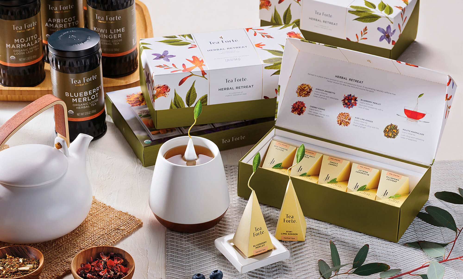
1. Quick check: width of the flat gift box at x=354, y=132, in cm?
Roughly 24.8 centimetres.
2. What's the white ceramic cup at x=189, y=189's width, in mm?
Roughly 82 millimetres.
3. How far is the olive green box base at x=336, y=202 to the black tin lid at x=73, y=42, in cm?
Roughly 36.2 centimetres.
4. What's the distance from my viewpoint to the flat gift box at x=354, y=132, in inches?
Roughly 35.4 inches.
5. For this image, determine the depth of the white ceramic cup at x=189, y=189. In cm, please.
Roughly 78.2 centimetres.
